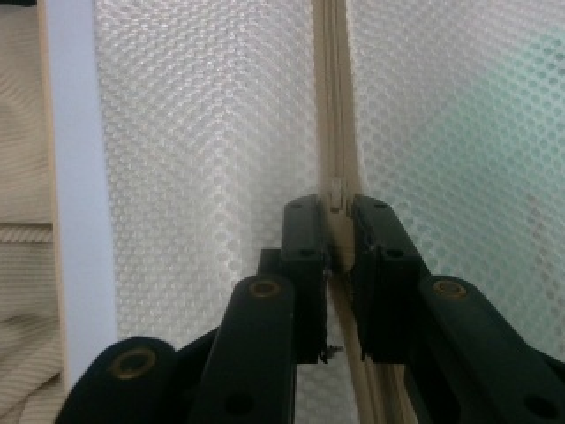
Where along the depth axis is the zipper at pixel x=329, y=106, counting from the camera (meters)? 0.118m
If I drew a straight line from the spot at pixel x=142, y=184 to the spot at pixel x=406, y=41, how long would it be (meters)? 0.107m
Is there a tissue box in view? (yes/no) no
